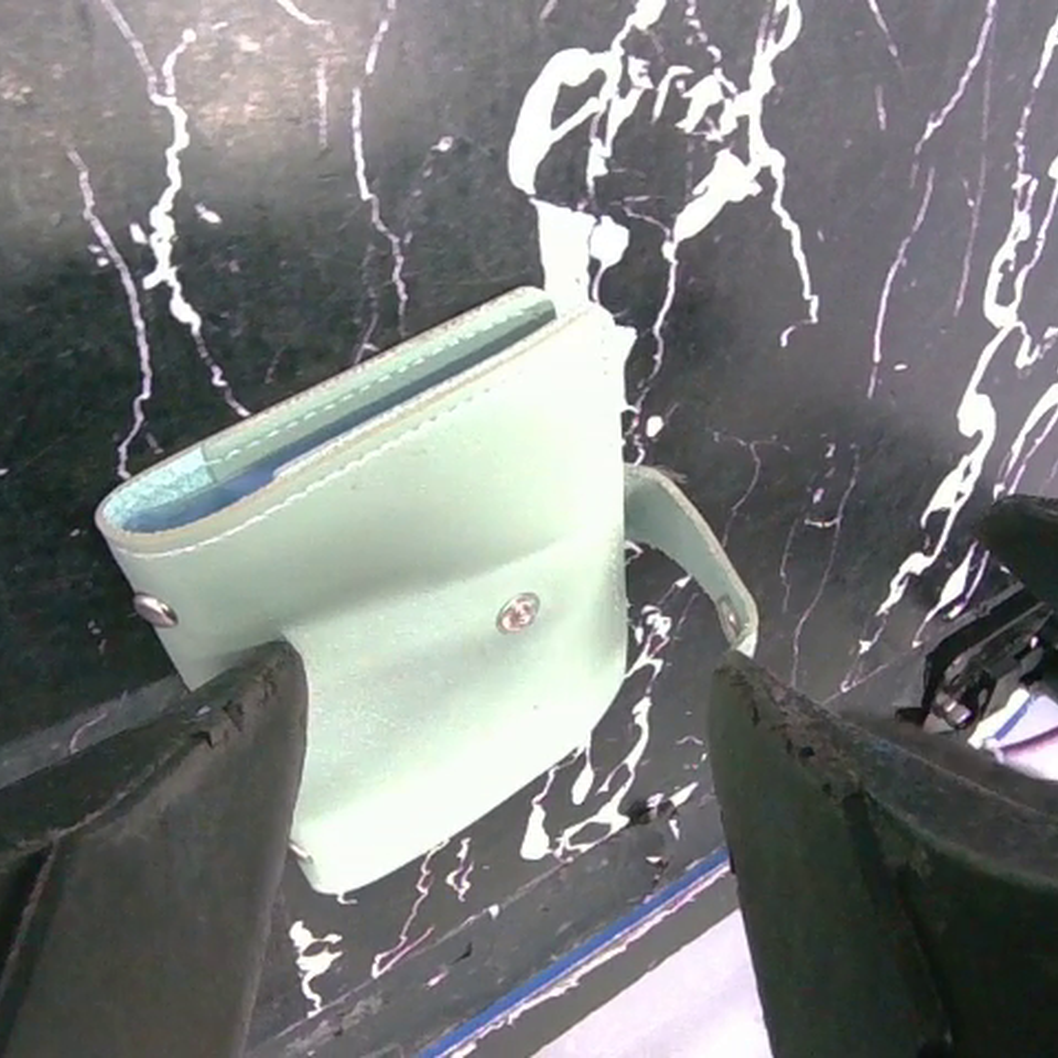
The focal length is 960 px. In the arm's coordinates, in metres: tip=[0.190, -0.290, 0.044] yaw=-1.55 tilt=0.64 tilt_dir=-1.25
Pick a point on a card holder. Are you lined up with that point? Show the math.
Card holder: pixel (393, 527)
Going straight down, the gripper lands at: (460, 608)
Offset right in the picture ≈ -0.011 m
Offset up in the picture ≈ 0.021 m
Picture right, in the arm's axes = (cos(yaw), sin(yaw)) = (cos(-1.55), sin(-1.55)) = (0.021, -1.000)
Picture up, in the arm's axes = (-sin(yaw), cos(yaw)) = (1.000, 0.021)
Move = offset right * picture right + offset up * picture up = -0.011 * (0.021, -1.000) + 0.021 * (1.000, 0.021) = (0.021, 0.011) m
Goal = tip + move = (0.190, -0.290) + (0.021, 0.011) = (0.211, -0.279) m
Length of the move = sqrt(0.021^2 + 0.011^2) = 0.024 m
Lined up (within 0.02 m)? 0.024 >= 0.02, so no
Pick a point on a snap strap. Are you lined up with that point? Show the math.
Snap strap: pixel (666, 527)
Going straight down, the gripper lands at: (460, 608)
Offset right in the picture ≈ 0.048 m
Offset up in the picture ≈ -0.008 m (as if seen from straight overhead; perspective puts the point's pixel above the landing spot)
Picture right, in the arm's axes = (cos(yaw), sin(yaw)) = (cos(-1.55), sin(-1.55)) = (0.021, -1.000)
Picture up, in the arm's axes = (-sin(yaw), cos(yaw)) = (1.000, 0.021)
Move = offset right * picture right + offset up * picture up = 0.048 * (0.021, -1.000) + (-0.008) * (1.000, 0.021) = (-0.007, -0.048) m
Goal = tip + move = (0.190, -0.290) + (-0.007, -0.048) = (0.183, -0.338) m
Length of the move = sqrt((-0.007)^2 + (-0.048)^2) = 0.049 m
Lined up (within 0.02 m)? 0.049 >= 0.02, so no
